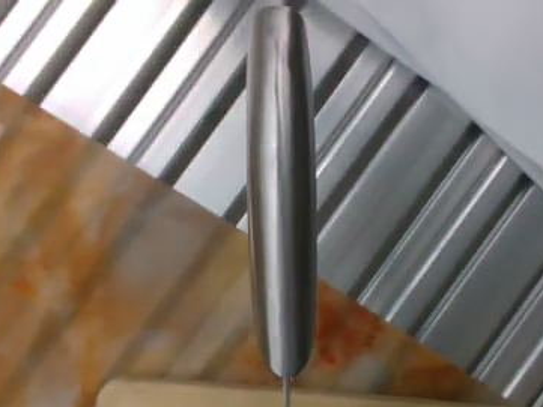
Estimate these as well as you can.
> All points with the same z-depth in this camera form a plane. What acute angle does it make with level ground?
Roughly 6°.
